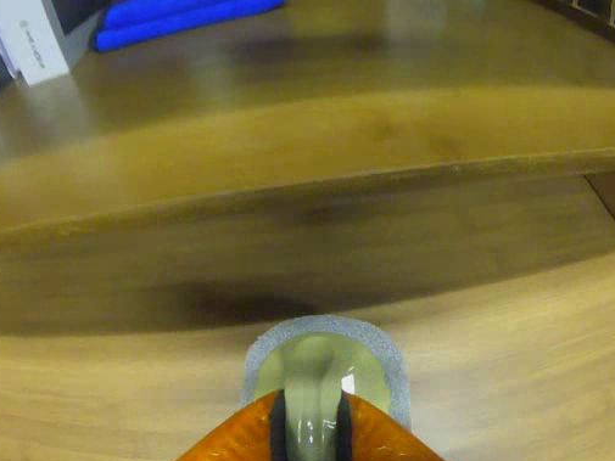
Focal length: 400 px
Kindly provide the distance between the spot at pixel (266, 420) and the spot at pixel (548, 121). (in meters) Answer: Around 0.165 meters.
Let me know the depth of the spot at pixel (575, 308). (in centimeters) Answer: Around 18.6 centimeters.
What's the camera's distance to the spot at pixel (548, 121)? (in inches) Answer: Around 5.3 inches.
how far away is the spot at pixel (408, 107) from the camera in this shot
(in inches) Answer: Around 5.6 inches.
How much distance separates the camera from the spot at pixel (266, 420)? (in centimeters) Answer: Around 11.5 centimeters.
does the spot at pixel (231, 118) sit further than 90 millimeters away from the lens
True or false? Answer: True.
